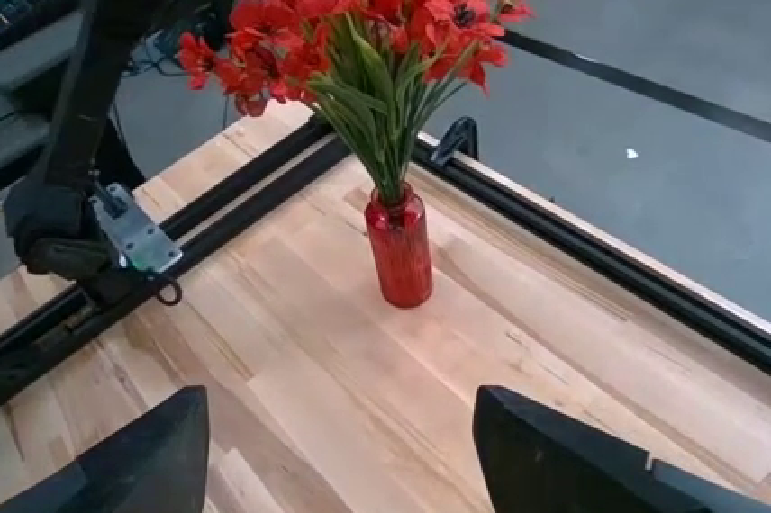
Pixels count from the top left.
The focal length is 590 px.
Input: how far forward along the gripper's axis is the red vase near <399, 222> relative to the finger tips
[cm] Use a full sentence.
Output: Only counting the approach direction, the red vase near <399, 222> is forward of the fingertip plane by 39.4 centimetres.
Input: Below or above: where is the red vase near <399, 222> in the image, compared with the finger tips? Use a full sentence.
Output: The red vase near <399, 222> appears above the finger tips in the image.
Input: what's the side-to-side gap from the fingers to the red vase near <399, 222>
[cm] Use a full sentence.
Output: Measured sideways from the fingers, the position of the red vase near <399, 222> is 7.3 centimetres to the right.
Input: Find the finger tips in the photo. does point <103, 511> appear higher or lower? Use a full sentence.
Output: Point <103, 511> is lower in the photo.
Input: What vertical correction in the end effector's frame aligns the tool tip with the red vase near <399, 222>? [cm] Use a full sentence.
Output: The gripper's vertical error to the red vase near <399, 222>, expressed in its own frame, is 4.8 centimetres down.
